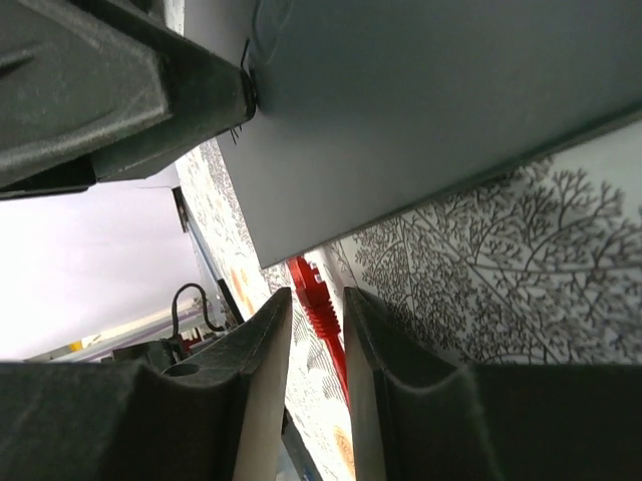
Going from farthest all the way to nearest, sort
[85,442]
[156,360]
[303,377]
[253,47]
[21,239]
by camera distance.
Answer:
[21,239] > [156,360] > [303,377] > [253,47] > [85,442]

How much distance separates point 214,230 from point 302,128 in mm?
355

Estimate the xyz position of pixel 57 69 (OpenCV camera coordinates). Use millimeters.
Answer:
(-60, -40, 88)

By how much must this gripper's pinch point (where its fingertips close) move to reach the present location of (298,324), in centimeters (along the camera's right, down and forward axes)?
(-1.2, 2.8, 8.6)

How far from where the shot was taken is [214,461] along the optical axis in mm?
56

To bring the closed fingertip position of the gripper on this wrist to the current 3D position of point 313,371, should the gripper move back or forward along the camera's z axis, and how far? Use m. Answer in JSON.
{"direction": "forward", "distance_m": 0.090}

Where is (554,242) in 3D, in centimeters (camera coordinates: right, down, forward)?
(4.1, -0.1, 6.8)

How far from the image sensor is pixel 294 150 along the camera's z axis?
9.1 cm

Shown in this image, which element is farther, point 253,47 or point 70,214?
point 70,214

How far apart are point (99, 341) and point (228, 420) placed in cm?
81.6

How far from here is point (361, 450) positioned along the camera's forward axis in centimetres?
8.9

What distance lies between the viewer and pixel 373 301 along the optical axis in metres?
0.138

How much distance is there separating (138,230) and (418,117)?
668 mm

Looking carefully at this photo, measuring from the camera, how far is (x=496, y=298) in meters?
0.085

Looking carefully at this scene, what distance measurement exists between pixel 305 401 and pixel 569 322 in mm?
244

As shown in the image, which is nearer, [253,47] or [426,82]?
[426,82]

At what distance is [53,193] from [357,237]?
0.364 ft

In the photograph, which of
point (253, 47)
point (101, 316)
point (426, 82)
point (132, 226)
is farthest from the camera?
point (101, 316)

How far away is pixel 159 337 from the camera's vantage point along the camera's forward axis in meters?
0.752

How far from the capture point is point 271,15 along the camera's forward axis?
8.4cm

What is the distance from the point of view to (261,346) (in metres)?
0.088

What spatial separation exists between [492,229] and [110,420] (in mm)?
73

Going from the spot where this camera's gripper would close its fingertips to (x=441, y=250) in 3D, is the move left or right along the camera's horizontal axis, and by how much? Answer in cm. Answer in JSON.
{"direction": "right", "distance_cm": 3.1}

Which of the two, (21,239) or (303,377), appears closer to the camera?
(303,377)

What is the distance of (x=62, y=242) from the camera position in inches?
23.16

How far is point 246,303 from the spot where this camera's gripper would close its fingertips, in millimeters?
246

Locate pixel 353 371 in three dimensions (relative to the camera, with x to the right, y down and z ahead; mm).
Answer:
(9, 34, 107)
